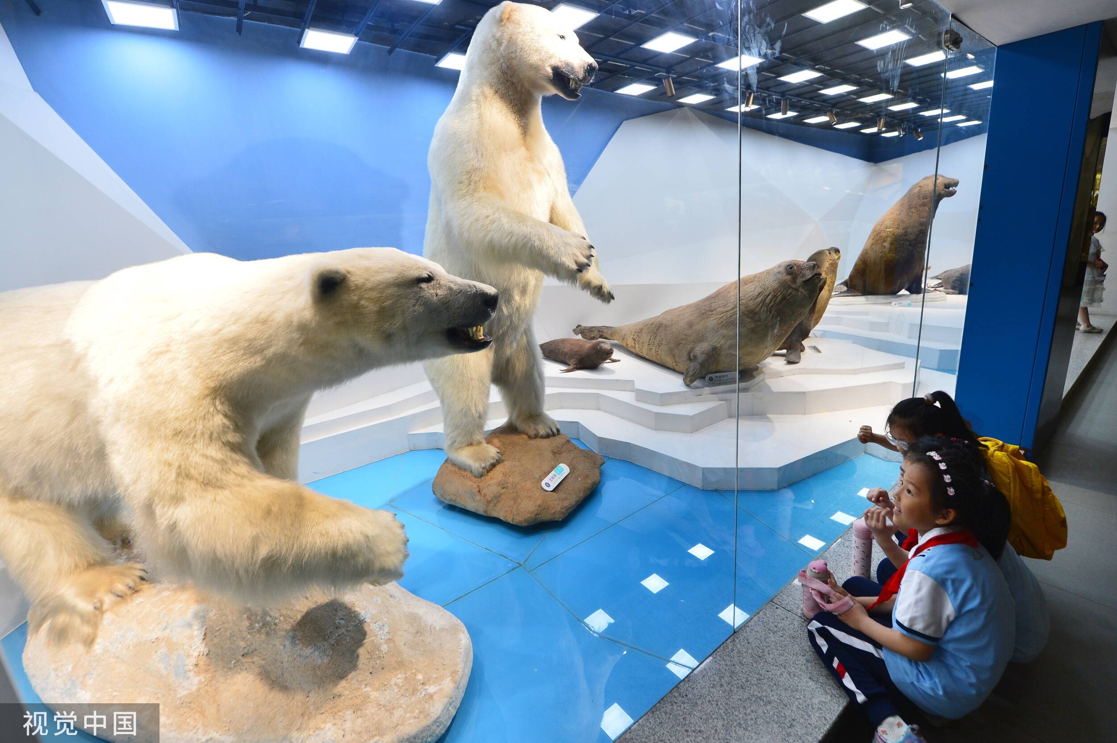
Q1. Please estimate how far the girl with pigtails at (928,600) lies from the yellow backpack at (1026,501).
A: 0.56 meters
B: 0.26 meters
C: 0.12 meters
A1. A

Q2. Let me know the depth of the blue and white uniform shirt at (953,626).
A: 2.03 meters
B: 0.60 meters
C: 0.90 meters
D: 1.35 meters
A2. D

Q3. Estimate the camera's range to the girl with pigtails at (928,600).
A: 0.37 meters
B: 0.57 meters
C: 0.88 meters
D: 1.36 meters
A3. D

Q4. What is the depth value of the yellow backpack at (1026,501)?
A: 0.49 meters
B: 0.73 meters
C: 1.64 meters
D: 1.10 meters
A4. C

